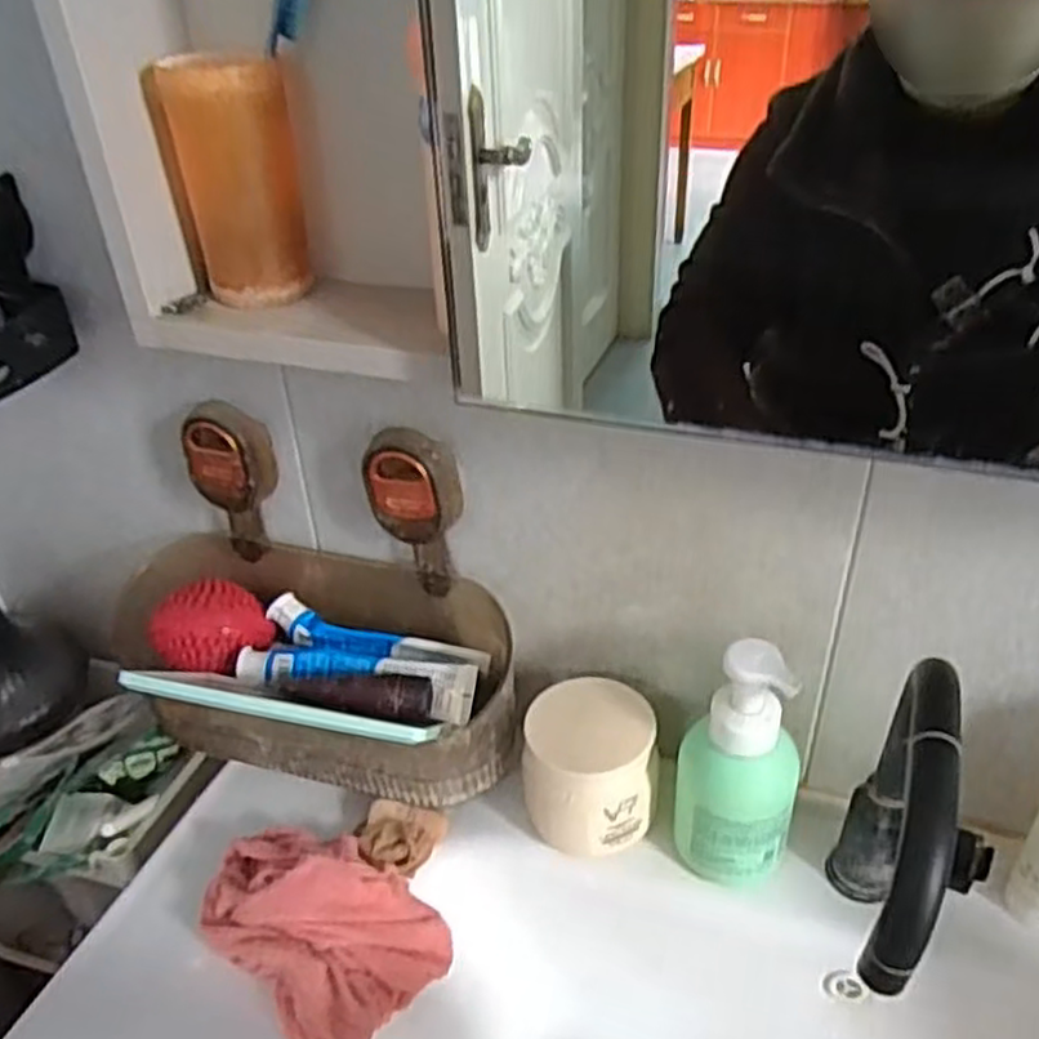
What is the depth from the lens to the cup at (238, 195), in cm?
54.0
